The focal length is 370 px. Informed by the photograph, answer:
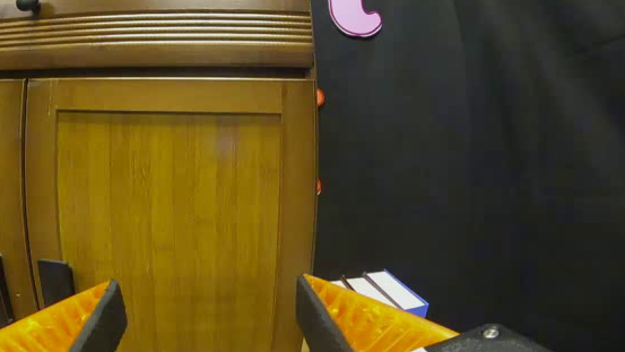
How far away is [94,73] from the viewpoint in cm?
27.3

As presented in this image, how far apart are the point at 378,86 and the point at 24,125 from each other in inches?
33.01

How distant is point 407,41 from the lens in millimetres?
936

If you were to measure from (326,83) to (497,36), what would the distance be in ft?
1.772

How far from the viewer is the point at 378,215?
38.53 inches

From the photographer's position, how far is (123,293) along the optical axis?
1.023ft

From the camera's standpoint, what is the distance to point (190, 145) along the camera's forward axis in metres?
0.307

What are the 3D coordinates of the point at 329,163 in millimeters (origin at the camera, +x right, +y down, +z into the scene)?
(44, -35, 931)

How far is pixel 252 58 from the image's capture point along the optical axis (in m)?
0.308

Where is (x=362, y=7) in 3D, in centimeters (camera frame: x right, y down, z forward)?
(16.6, -50.6, 89.7)

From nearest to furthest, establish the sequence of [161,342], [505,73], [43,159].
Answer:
[43,159] → [161,342] → [505,73]

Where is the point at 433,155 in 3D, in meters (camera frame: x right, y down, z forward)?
(0.345, -0.050, 0.988)

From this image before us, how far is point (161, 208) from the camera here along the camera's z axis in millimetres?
308

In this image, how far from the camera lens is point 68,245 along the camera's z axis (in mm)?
287

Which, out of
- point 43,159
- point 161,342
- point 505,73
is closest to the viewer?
point 43,159

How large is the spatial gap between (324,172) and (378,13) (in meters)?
0.514

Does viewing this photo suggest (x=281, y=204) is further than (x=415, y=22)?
No

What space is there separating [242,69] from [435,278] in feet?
3.200

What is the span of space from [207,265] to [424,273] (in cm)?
86.2

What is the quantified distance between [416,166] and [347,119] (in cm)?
25.0

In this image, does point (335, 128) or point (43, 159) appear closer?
point (43, 159)

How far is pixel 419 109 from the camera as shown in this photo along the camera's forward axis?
37.96 inches
